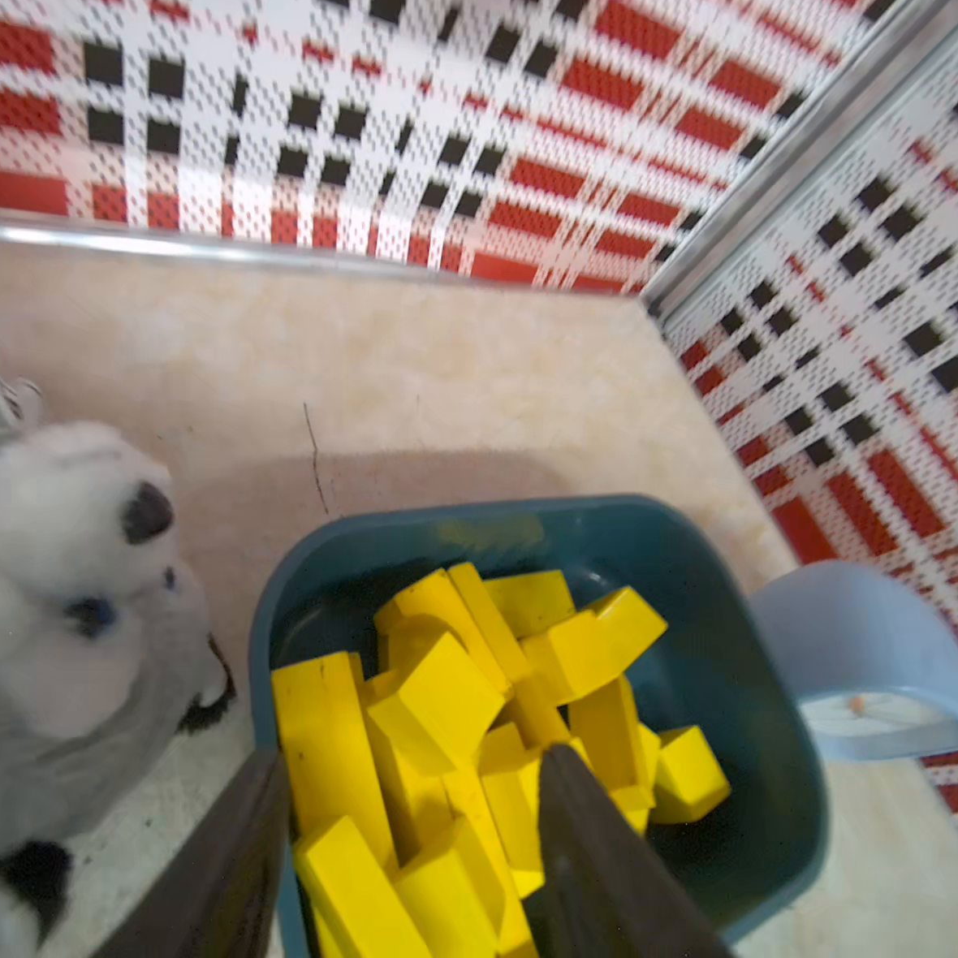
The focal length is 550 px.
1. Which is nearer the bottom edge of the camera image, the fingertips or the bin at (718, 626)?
the fingertips
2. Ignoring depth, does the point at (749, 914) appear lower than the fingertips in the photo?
yes
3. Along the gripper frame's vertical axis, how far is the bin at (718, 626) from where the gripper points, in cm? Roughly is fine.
down by 11 cm
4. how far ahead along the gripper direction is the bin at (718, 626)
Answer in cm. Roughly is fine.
15 cm
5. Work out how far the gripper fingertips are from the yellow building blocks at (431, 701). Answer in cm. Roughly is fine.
9 cm
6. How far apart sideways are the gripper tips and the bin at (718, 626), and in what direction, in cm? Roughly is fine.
right by 16 cm
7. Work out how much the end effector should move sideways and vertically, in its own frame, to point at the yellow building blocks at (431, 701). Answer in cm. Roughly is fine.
right by 1 cm, then down by 6 cm
